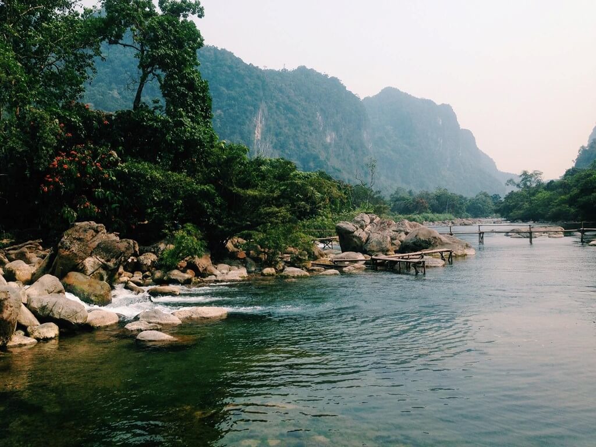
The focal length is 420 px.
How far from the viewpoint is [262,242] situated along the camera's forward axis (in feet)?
79.8

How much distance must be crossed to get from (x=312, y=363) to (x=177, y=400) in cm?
295

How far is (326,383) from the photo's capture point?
25.2ft

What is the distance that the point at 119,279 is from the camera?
723 inches

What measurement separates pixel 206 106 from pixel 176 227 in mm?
8490

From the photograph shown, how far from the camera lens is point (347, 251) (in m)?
33.1

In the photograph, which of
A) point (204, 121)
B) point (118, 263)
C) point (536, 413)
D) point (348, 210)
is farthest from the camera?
point (348, 210)

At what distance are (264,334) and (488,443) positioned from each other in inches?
263

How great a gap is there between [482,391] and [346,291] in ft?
36.3

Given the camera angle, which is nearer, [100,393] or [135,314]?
[100,393]

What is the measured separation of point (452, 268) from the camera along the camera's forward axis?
85.8ft

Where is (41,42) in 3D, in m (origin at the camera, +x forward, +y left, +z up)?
(19.98, 12.30, 8.67)

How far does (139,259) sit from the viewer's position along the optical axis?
814 inches

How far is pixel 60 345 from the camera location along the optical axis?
1034cm

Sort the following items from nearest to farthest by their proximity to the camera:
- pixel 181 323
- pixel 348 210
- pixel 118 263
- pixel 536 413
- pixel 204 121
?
pixel 536 413, pixel 181 323, pixel 118 263, pixel 204 121, pixel 348 210

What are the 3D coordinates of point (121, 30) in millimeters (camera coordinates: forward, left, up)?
(24734, 10490, 11458)

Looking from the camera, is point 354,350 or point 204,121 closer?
point 354,350

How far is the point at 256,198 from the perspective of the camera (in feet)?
80.7

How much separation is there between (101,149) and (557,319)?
20.7 m

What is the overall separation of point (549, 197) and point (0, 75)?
84968 mm

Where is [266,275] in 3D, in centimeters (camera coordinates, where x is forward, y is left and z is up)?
(2298, 175, -287)

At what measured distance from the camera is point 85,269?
15742 millimetres

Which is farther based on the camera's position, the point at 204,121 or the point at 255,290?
the point at 204,121
